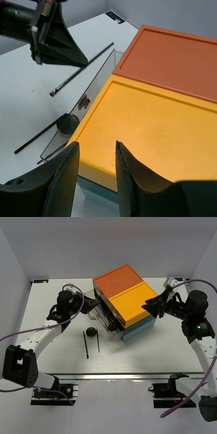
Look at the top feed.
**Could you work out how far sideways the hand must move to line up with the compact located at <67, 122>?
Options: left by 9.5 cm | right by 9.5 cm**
left by 9.5 cm

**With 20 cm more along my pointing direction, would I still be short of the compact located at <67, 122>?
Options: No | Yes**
Yes

